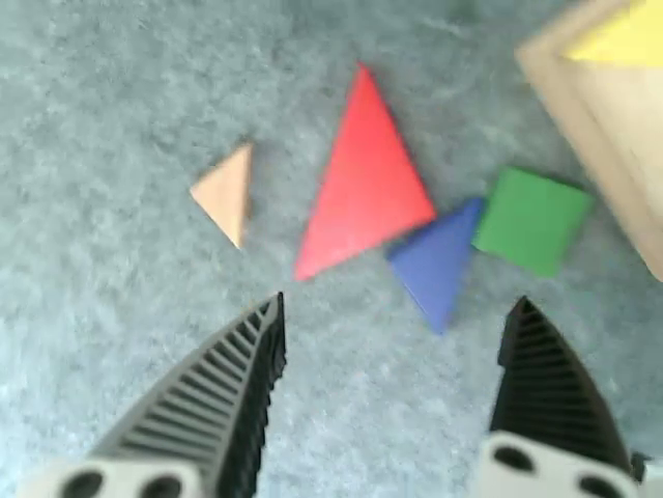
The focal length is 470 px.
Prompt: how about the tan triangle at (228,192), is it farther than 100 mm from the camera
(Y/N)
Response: Y.

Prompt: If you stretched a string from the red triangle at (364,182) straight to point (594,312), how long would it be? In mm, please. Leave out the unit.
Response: 124

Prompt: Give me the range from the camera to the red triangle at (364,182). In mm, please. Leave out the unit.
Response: 196

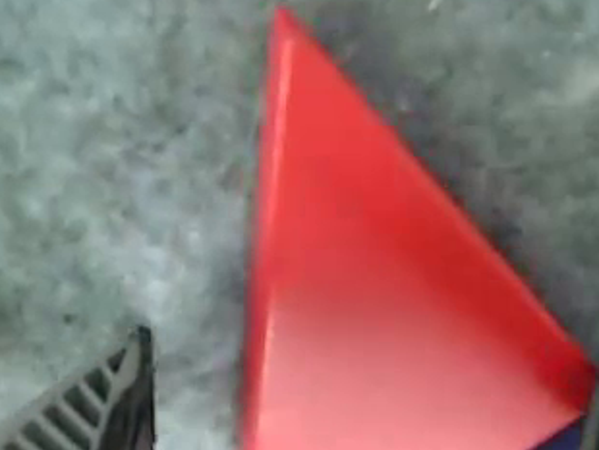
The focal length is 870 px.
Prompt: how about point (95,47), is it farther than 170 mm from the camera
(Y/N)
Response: N.

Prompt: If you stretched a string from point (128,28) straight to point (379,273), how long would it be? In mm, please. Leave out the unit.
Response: 41

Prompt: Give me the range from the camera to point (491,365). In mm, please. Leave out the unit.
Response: 114

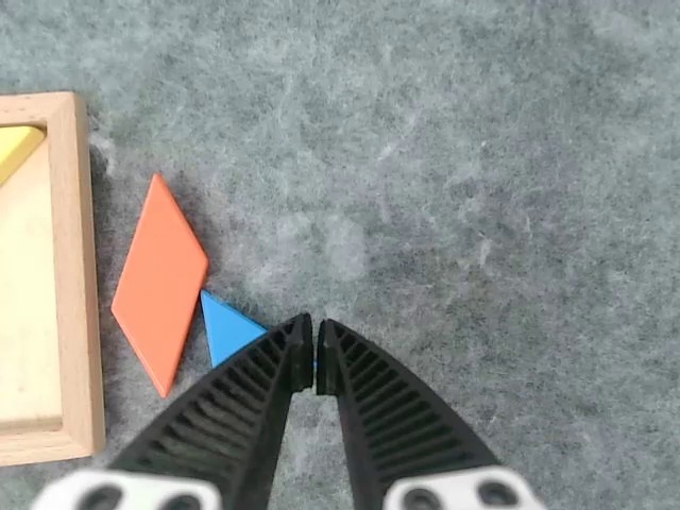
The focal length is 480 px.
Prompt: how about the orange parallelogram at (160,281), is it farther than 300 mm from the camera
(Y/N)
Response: N.

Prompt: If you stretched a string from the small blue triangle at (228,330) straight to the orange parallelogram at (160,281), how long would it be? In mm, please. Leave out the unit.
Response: 28

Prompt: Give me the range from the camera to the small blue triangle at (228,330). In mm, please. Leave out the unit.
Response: 163

